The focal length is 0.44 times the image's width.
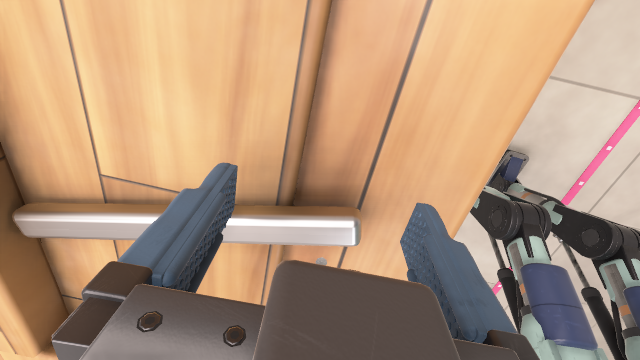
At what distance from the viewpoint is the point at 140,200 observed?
0.201 m

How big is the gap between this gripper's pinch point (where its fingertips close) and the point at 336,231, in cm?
2.6

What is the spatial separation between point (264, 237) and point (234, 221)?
0.069ft

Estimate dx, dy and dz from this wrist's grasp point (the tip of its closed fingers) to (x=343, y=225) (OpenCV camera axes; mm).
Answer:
(12, 13, 15)

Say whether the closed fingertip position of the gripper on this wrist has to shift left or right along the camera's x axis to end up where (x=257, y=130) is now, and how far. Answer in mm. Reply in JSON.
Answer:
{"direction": "left", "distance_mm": 38}

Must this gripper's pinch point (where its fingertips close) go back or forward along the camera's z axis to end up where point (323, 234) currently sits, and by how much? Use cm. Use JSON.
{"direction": "forward", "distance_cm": 2.0}

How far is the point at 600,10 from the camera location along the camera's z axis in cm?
72.7

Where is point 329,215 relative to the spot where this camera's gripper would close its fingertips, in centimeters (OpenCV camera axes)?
(0.4, 0.8, 1.8)

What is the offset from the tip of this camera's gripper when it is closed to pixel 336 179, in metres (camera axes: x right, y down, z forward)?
(0.009, -0.014, 0.034)

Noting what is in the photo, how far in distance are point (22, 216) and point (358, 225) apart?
226 millimetres

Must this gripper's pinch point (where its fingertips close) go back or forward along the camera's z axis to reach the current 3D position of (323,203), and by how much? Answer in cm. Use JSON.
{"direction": "forward", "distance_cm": 4.5}

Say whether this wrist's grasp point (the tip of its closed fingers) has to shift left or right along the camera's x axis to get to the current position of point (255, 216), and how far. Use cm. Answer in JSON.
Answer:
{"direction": "left", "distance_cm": 4.2}

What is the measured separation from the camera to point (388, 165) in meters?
0.183

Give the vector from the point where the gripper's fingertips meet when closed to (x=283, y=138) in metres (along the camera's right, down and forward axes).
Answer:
(-0.023, -0.038, 0.010)

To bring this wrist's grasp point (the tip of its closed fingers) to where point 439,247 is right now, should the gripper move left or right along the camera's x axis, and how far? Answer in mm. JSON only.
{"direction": "right", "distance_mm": 48}

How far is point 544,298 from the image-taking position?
44.9cm

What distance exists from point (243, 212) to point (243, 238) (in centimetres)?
1.7

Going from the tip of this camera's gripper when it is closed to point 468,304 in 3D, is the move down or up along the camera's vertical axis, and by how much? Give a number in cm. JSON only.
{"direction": "down", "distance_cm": 2.8}

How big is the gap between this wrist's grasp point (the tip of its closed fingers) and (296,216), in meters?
0.027

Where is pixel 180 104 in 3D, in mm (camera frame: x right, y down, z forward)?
(-78, -42, 163)
